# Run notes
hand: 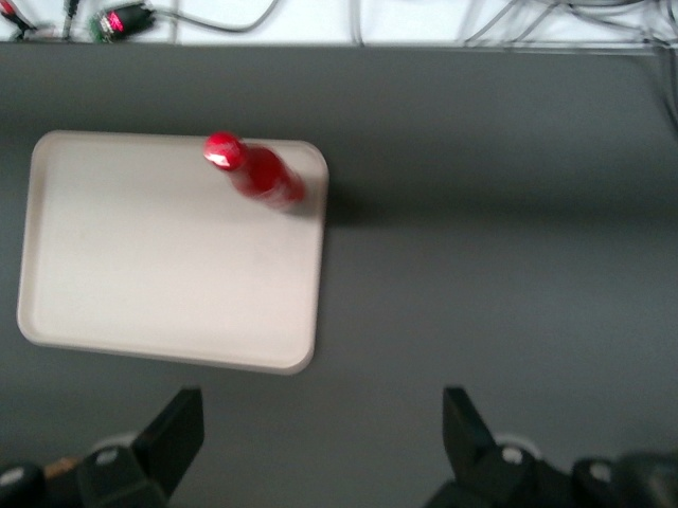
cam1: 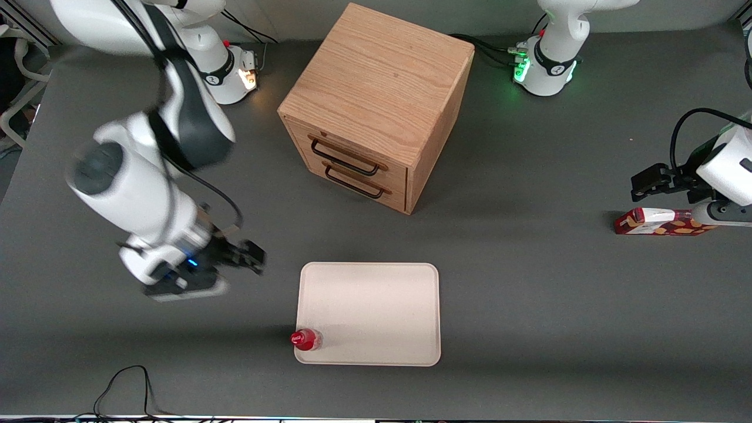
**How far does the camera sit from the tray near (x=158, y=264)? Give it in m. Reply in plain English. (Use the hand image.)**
I'd estimate 0.506 meters.

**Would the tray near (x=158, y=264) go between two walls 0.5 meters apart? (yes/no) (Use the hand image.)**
Yes

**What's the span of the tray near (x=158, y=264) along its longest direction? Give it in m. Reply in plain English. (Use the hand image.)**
About 0.388 meters.

